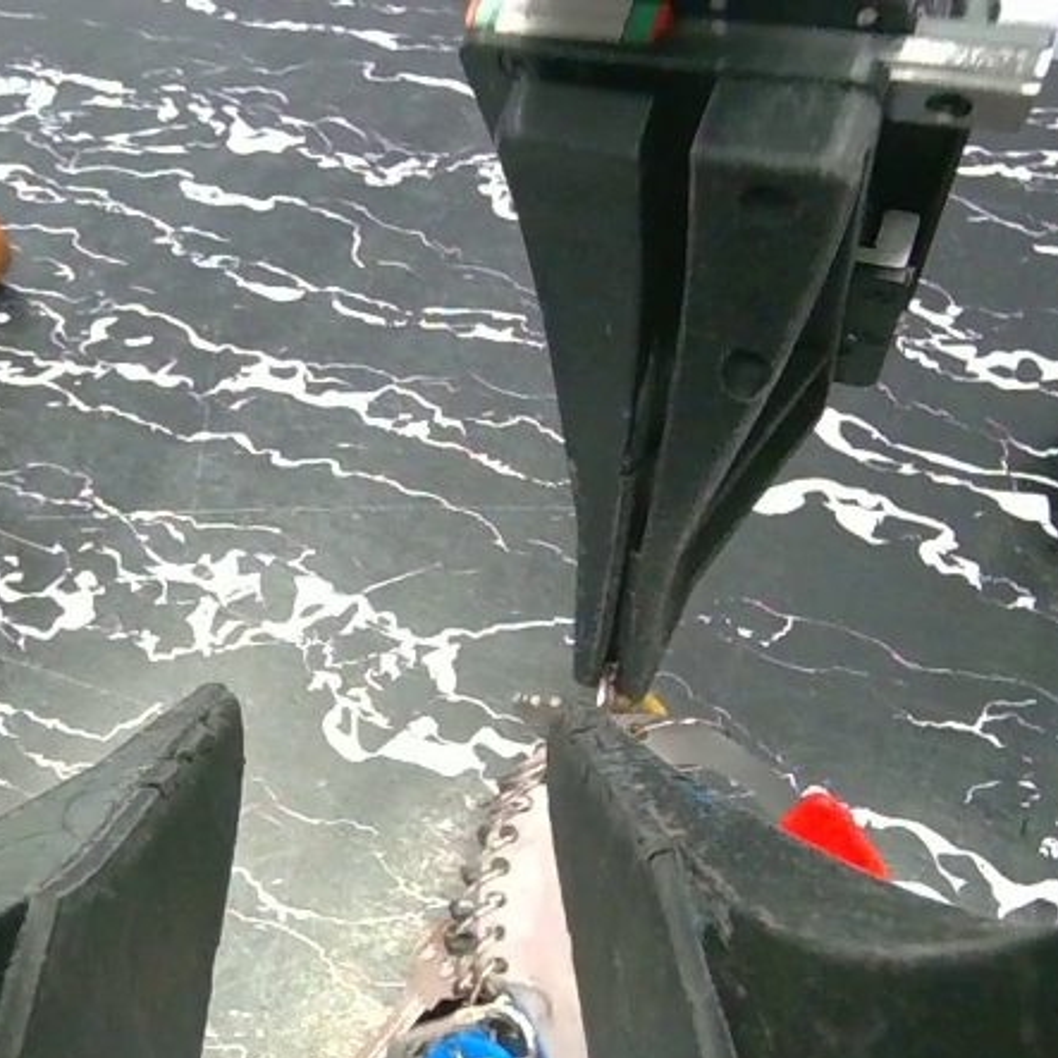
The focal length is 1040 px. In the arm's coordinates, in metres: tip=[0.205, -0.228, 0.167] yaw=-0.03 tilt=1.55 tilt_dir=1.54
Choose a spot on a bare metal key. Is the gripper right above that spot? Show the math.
Bare metal key: pixel (392, 1028)
Going straight down, the gripper lands at: (409, 999)
Error right in the picture ≈ -0.004 m
Error up in the picture ≈ -0.005 m
Picture right, in the arm's axes = (cos(yaw), sin(yaw)) = (cos(-0.03), sin(-0.03)) = (1.000, -0.030)
Picture up, in the arm's axes = (-sin(yaw), cos(yaw)) = (0.030, 1.000)
Move = error right × picture right + error up × picture up = -0.004 × (1.000, -0.030) + (-0.005) × (0.030, 1.000) = (-0.004, -0.005) m
Target = tip + move = (0.205, -0.228) + (-0.004, -0.005) = (0.201, -0.233) m
Distance to move = √((-0.004)² + (-0.005)²) = 0.006 m
Lined up (within 0.02 m)? 0.006 < 0.02, so yes
